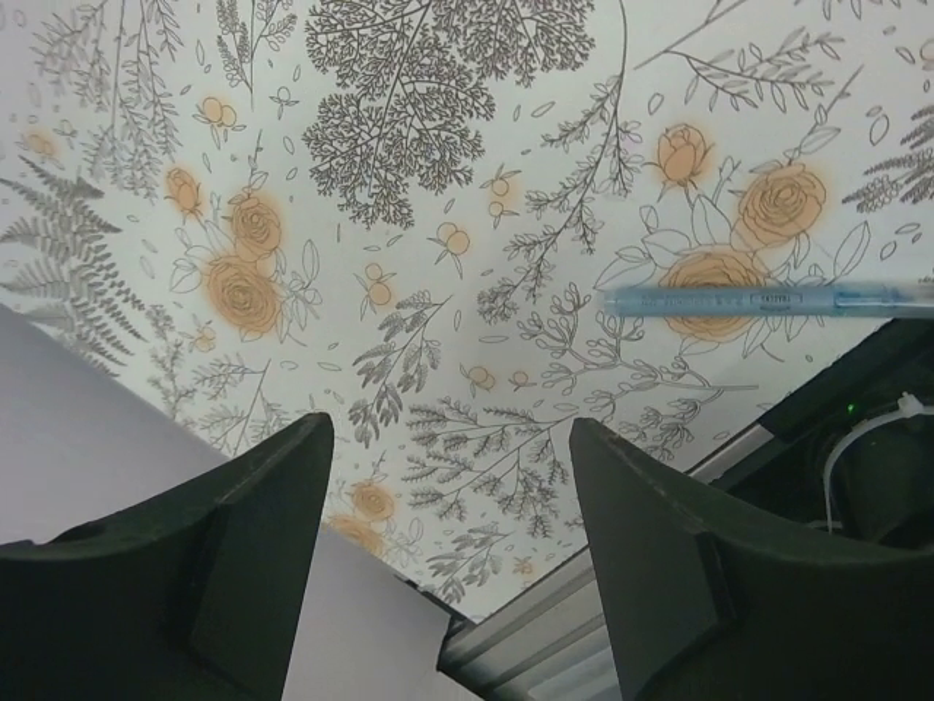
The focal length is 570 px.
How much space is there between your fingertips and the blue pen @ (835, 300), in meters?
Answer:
0.15
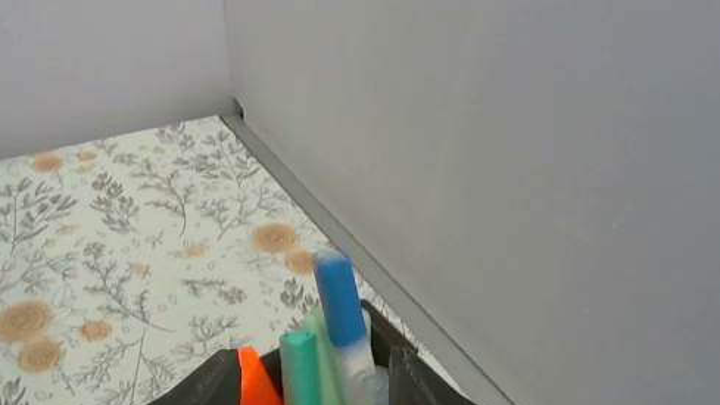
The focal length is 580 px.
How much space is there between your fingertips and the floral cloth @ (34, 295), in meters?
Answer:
0.35
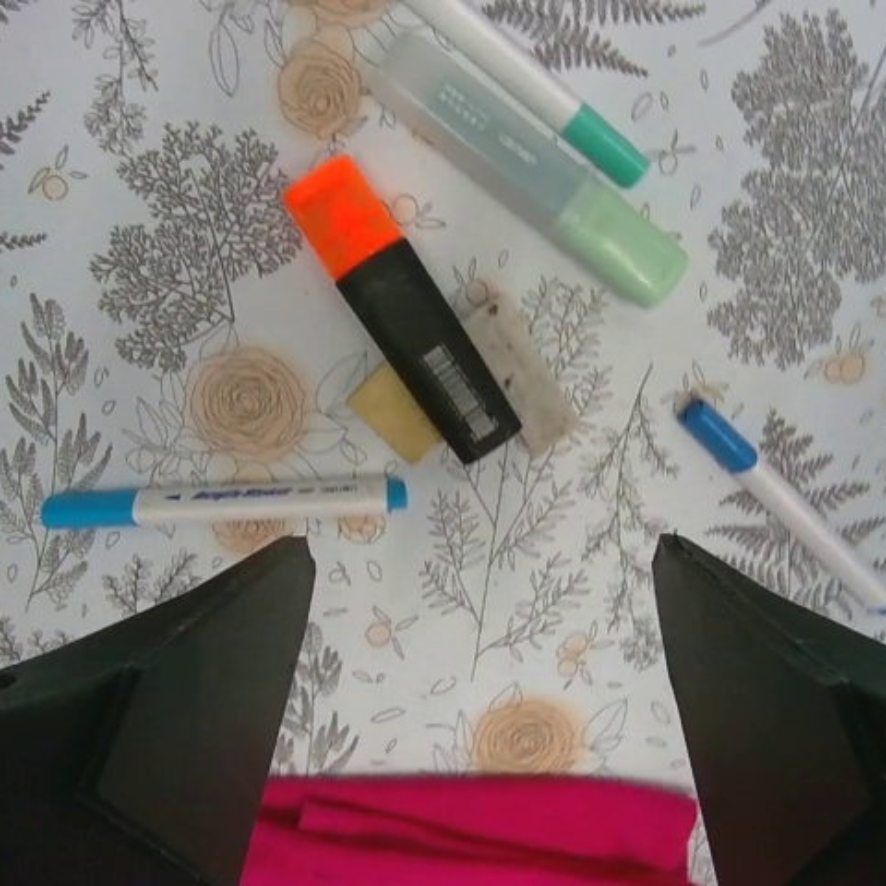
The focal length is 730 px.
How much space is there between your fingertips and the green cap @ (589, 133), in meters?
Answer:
0.15
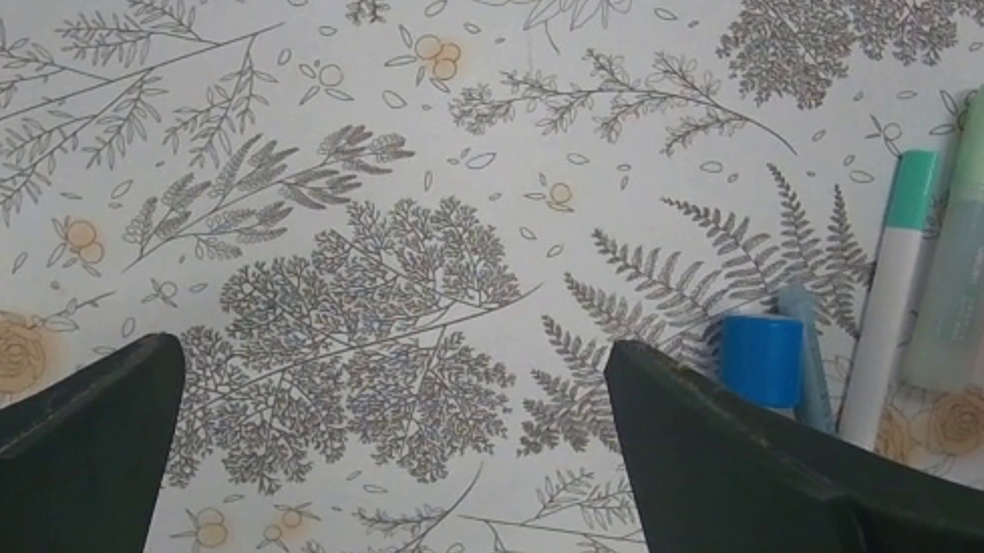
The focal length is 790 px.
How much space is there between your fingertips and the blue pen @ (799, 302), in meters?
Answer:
0.21
